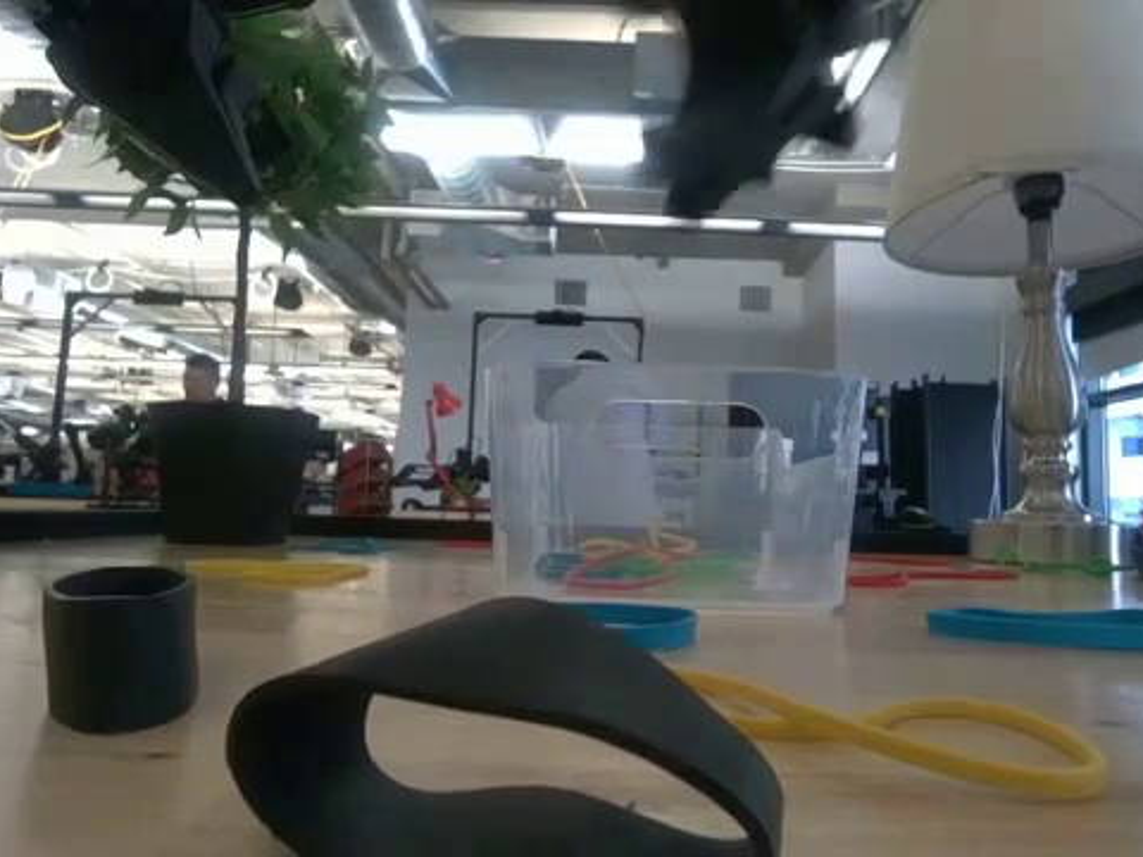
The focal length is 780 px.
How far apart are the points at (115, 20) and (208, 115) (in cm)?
4.2
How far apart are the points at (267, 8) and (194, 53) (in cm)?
7.7
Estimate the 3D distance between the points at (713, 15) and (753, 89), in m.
0.028
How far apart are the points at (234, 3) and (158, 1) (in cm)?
6.7
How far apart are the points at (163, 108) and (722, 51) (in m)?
0.219
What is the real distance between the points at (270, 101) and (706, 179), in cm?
23.9
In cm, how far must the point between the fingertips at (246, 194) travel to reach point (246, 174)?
0.8
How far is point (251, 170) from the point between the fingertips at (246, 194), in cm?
1.1
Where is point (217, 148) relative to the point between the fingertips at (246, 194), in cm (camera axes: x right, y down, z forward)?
-0.8, -1.6, -0.7
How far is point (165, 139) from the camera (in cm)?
30.5
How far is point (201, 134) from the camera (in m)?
0.307
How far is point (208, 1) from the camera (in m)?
0.347
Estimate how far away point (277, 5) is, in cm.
36.8
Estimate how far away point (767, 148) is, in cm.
29.4
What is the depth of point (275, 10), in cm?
37.1
